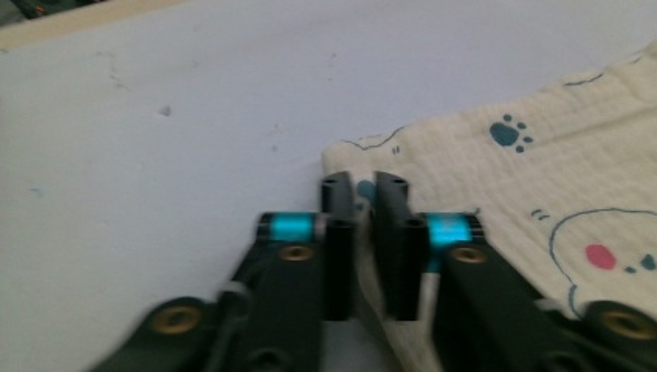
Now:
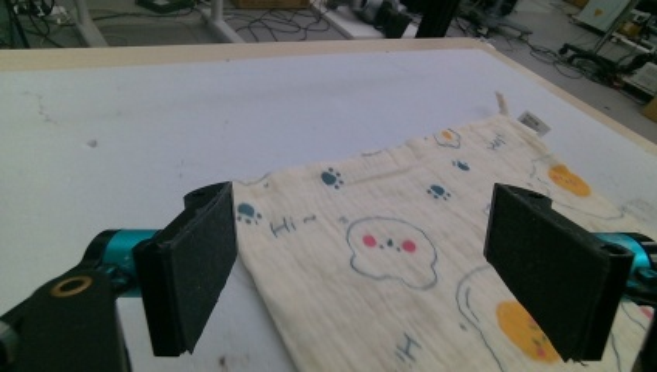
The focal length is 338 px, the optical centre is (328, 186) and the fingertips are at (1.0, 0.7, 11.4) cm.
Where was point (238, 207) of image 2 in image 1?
[358, 188]
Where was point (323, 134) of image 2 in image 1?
[483, 55]
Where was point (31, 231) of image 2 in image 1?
[99, 245]
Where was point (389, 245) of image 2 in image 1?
[648, 267]
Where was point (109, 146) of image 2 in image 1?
[184, 112]
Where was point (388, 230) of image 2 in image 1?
[639, 234]
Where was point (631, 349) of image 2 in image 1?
out of view
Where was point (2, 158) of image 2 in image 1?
[74, 144]
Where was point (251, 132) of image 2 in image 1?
[368, 65]
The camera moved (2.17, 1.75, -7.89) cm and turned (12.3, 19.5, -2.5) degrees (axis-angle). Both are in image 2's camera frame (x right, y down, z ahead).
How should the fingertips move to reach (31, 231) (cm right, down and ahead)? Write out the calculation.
Same point in image 1: (99, 245)
Lens distortion: small
Corrected for the turn = (99, 245) rotated by (-12.3, -19.5, 2.5) degrees = (-170, 349)
Parallax in x = -170 - 31 = -201 px
Pixels from centre = -170 - 328 = -498 px
Depth = (focal length · move right - pixels from centre · move ahead) / parallax = (338 · 2.17 - (-498) · (-7.89)) / (-201) = (733.46 - 3929.22) / (-201) = -3195.76 / (-201) = 15.9 cm
Right of the camera ≈ -14.2 cm
Down from the camera ≈ 2.2 cm
Offset = (right, down, depth) - fingertips = (-14.2, 2.2, 15.9) - (1.0, 0.7, 11.4) = (-15.2, 1.5, 4.5) cm
Would closing now pinch that exact spot? no
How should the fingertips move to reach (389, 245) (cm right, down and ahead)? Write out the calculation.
Same point in image 1: (648, 267)
Lens distortion: small
Corrected for the turn = (648, 267) rotated by (-12.3, -19.5, 2.5) degrees = (487, 332)
Parallax in x = 487 - 389 = 98 px
Pixels from centre = 487 - 328 = 159 px
Depth = (focal length · move right - pixels from centre · move ahead) / parallax = (338 · 2.17 - 159 · (-7.89)) / 98 = (733.46 - (-1254.51)) / 98 = 1987.97 / 98 = 20.3 cm
Right of the camera = (x - centre x) · depth / focal length = (389 - 328) · 20.3 / 338 = 3.7 cm
Down from the camera = (y - centre y) · depth / focal length = (245 - 186) · 20.3 / 338 = 3.5 cm
Offset = (right, down, depth) - fingertips = (3.7, 3.5, 20.3) - (1.0, 0.7, 11.4) = (2.7, 2.8, 8.9) cm
Would closing now pinch that exact spot? no
